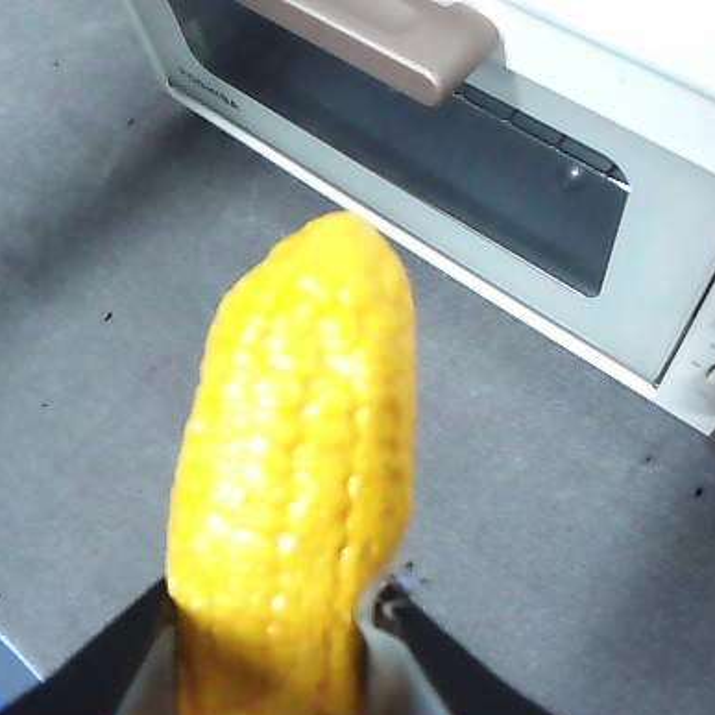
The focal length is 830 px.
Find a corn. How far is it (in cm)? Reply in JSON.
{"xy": [290, 499], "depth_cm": 11.1}
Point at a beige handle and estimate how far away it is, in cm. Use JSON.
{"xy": [422, 47], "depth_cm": 22.6}
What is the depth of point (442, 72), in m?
0.223
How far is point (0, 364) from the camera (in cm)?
45.4
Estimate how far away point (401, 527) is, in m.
0.118
